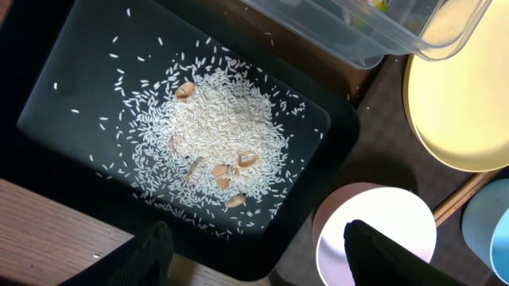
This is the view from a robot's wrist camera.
Input: What's the horizontal offset of the black tray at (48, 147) from the tool tip in this view? Tell me briefly.
Output: Probably 18.5 centimetres left.
Input: If I want the fingers aimed exactly at the yellow plate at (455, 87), how do I shift them without going forward? Answer in a sentence.
Output: Jog 20.7 centimetres right and 0.7 centimetres up.
Input: How much further along its pointing direction must the tool tip go to reach the level of the yellow plate? Tell me briefly.
Output: Around 19.4 centimetres to go.
Input: how far ahead along the gripper direction is the black tray
Tell me briefly.
Output: 13.2 centimetres from the fingertips.
